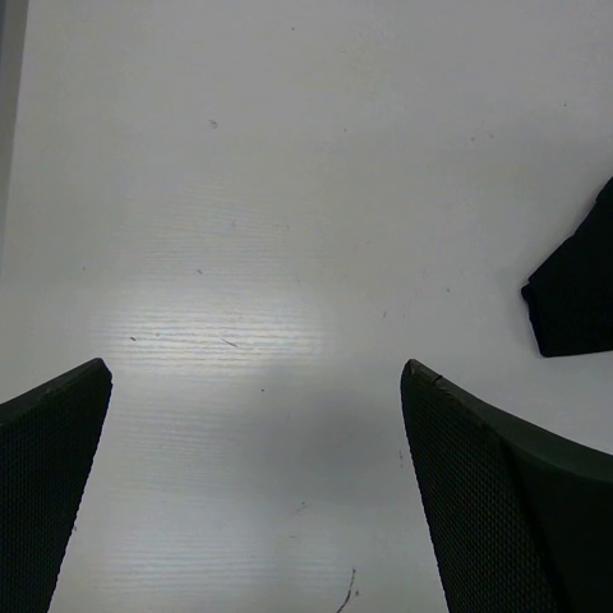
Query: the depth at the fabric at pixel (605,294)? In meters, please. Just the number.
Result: 0.366
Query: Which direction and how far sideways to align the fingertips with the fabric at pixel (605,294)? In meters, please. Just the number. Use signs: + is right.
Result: 0.251
